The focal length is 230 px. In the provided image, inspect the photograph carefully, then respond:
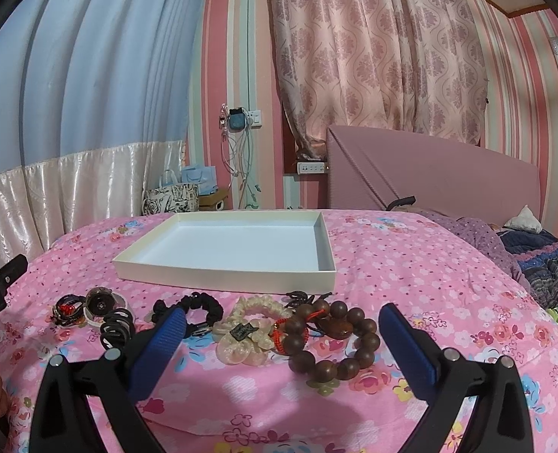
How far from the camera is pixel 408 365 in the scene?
0.224ft

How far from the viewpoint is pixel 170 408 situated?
125mm

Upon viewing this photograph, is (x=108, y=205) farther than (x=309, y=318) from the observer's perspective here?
Yes

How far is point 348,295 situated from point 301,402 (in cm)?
15.1

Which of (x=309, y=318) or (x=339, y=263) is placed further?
(x=339, y=263)

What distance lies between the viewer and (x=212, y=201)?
106.7 cm

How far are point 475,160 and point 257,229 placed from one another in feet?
4.800

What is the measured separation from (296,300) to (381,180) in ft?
3.420

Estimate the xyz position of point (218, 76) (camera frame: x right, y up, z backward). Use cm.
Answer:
(-33.1, 83.6, -107.7)

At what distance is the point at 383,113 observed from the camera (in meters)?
1.081

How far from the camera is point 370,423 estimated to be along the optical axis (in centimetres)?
11.2

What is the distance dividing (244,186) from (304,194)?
332mm

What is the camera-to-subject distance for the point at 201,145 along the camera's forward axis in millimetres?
1217

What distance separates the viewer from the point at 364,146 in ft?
3.582

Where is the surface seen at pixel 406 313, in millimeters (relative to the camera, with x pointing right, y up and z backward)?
(143, -96, -221)

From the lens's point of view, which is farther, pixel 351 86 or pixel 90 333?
pixel 351 86

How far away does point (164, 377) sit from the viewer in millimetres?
153
